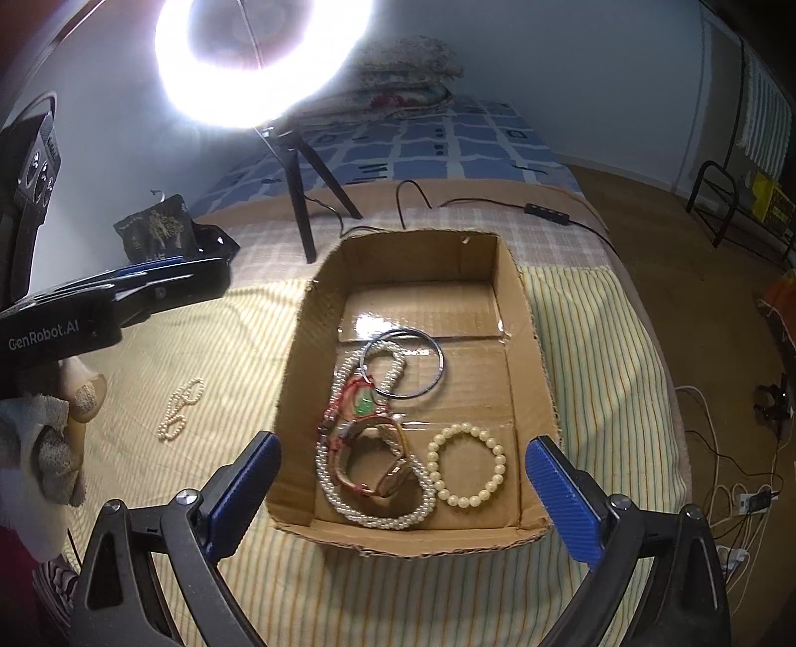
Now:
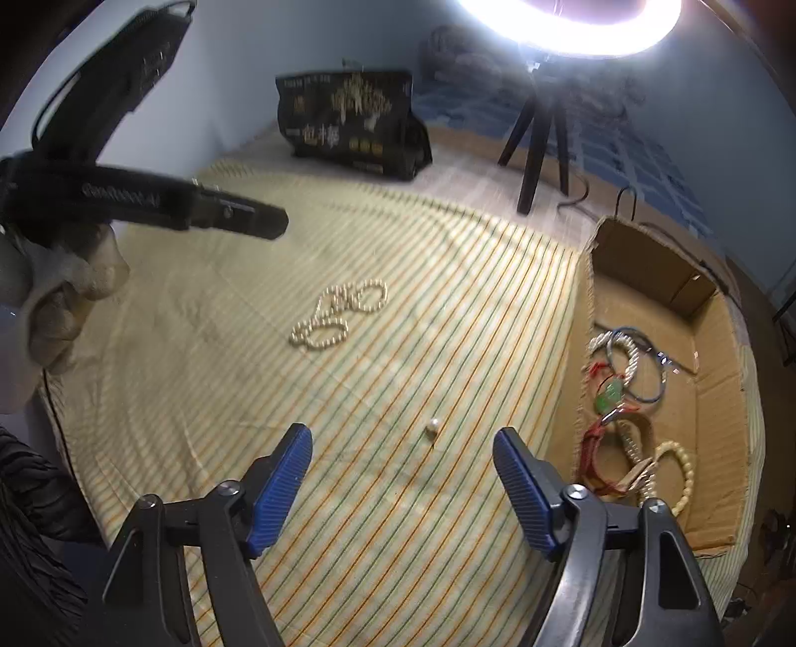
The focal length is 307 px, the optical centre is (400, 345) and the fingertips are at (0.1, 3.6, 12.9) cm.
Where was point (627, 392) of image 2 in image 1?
[388, 395]
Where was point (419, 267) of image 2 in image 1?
[222, 354]
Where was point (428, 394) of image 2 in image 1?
[231, 449]
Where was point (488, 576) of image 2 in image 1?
[297, 573]
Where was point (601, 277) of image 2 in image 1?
[370, 290]
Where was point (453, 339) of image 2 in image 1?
[243, 403]
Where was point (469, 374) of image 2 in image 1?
[253, 425]
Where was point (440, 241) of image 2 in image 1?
[235, 325]
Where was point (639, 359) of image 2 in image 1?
[406, 356]
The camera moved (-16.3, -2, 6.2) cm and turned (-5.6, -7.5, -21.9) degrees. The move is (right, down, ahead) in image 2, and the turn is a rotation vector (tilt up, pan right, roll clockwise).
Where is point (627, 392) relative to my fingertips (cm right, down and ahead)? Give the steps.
Same point in image 1: (388, 395)
Lens distortion: too large to triangulate
Depth by eye ~ 18.5 cm
Right of the camera ~ 17.3 cm
Down from the camera ~ 3.6 cm
Offset = (right, down, depth) - fingertips = (17.3, 3.6, 18.5) - (0.1, 3.6, 12.9) = (17.2, 0.0, 5.6) cm
Between the fingers? no
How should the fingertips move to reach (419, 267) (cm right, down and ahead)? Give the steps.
Same point in image 1: (222, 354)
Lens distortion: too large to triangulate
Depth by eye ~ 26.3 cm
Right of the camera ~ 1.7 cm
Down from the camera ~ -6.9 cm
Offset = (right, down, depth) - fingertips = (1.7, -6.9, 26.3) - (0.1, 3.6, 12.9) = (1.6, -10.5, 13.4) cm
Between the fingers? no
